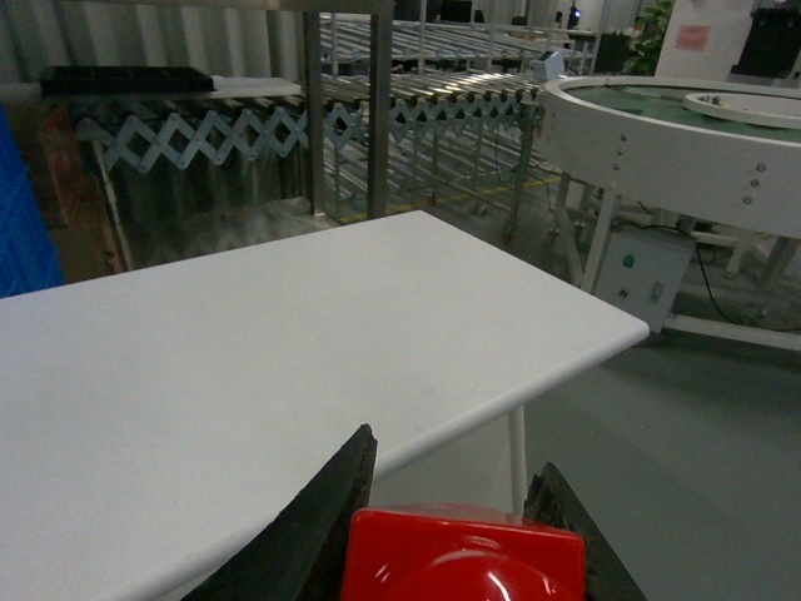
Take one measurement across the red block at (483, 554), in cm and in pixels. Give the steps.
True span: about 3.2 cm
Opposite edges: (347, 554), (585, 554)
Span in the image = 585 - 347 = 238 px
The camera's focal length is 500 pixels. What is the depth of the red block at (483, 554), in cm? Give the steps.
Distance = focal length * true span / span in the image = 500 * 3.2 / 238 = 6.7 cm
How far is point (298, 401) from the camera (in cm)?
48.9
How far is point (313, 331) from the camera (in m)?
0.59
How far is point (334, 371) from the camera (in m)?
0.53
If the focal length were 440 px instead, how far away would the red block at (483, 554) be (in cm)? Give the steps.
Distance = focal length * true span / span in the image = 440 * 3.2 / 238 = 5.9 cm
